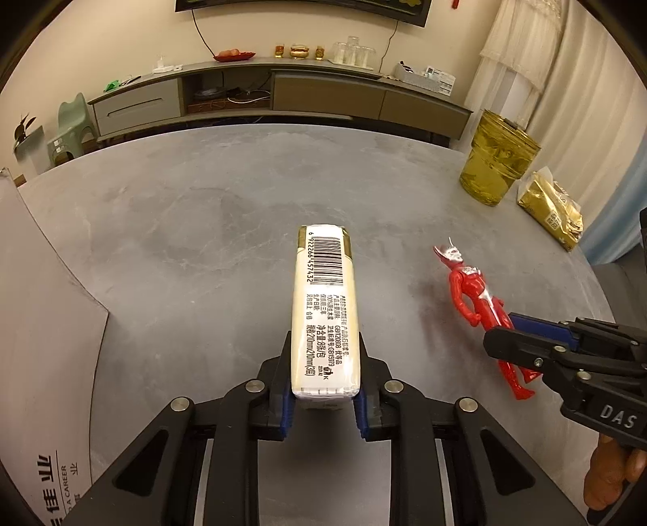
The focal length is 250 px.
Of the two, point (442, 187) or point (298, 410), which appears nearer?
point (298, 410)

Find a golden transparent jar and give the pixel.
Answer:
(497, 162)

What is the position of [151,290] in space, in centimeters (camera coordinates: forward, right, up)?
(13.8, -11.6, -1.1)

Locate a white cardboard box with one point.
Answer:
[41,323]

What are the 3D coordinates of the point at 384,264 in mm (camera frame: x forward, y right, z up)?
(178, 45, 7)

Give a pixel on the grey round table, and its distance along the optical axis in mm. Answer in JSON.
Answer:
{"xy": [182, 226], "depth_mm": 173}

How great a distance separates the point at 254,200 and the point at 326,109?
46.78 inches

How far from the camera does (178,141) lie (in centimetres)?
25.8

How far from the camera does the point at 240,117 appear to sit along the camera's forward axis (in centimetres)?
119.1

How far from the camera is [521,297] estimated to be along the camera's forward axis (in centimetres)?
18.3

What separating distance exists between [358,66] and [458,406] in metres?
1.532

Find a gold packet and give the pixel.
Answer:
(552, 209)

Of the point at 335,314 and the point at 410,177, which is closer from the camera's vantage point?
the point at 335,314

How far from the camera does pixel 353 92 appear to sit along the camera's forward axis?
100.5 centimetres

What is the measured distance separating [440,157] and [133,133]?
1.782m

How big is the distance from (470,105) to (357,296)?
5.674 ft

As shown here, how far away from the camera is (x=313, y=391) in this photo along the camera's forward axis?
0.071 metres

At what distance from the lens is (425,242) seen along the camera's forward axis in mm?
200

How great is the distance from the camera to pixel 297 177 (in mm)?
227

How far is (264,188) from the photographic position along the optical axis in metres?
0.211
